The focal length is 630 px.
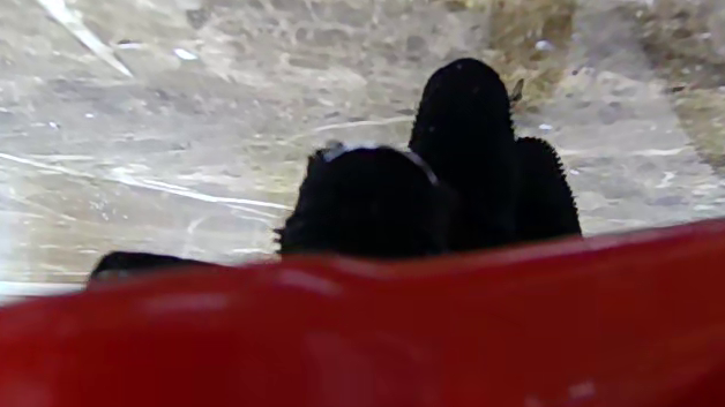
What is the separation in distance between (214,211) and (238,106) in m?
0.12

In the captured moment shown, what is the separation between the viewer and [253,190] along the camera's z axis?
22.6 centimetres

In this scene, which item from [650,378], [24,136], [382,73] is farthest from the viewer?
[24,136]

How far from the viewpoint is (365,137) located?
0.553 feet

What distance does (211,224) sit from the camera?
0.947 feet

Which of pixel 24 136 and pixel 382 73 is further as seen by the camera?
pixel 24 136

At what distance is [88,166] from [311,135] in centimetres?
8.5

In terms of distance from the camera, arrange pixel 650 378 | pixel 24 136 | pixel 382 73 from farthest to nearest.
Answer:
pixel 24 136
pixel 382 73
pixel 650 378

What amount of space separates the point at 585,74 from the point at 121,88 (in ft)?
0.34

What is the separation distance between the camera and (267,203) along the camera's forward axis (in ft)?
0.80

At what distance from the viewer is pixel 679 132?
0.472 feet

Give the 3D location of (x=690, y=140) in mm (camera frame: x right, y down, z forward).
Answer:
(81, -16, 148)

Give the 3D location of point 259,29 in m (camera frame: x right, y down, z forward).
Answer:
(-0.018, -0.032, 0.118)

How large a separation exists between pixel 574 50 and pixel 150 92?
0.313 feet

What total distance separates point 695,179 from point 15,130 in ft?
0.64

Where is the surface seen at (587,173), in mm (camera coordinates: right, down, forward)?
(66, -9, 180)

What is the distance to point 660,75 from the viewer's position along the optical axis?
11.9 centimetres

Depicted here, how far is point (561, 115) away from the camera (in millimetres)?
143

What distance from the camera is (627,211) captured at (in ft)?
0.69

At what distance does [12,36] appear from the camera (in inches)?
5.12

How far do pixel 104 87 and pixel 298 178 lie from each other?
0.07m
